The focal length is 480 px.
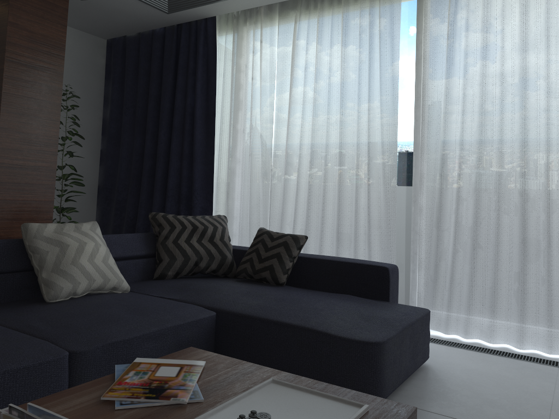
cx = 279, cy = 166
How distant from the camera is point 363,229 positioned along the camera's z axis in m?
3.69

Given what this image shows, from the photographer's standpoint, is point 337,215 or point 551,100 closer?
point 551,100

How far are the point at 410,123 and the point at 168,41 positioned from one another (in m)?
2.58

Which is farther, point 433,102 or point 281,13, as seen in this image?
point 281,13

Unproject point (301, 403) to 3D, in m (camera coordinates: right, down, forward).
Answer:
(0.06, 0.62, 1.26)

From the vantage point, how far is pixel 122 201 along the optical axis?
503cm

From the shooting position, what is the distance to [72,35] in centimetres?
500

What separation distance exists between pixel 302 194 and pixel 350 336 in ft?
6.44

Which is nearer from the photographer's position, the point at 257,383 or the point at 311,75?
the point at 257,383

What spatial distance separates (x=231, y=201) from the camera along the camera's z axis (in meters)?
4.34

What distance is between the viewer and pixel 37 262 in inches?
94.5

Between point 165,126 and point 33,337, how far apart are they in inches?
121

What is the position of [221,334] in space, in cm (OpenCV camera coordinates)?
(-29, 85, 244)

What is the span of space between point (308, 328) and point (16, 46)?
9.41 feet

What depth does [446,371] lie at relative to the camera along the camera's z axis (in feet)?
8.40

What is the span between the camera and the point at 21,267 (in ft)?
8.15

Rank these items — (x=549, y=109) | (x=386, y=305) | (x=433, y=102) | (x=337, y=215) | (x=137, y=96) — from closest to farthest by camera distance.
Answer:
(x=386, y=305) < (x=549, y=109) < (x=433, y=102) < (x=337, y=215) < (x=137, y=96)

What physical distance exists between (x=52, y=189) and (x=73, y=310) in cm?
173

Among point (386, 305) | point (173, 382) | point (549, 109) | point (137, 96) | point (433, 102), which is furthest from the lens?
point (137, 96)

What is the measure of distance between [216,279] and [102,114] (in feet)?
9.49

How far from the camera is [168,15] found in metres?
4.52

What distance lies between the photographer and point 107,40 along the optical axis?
17.6 ft

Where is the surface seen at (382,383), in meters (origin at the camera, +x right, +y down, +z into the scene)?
(0.44, 0.92, 2.05)
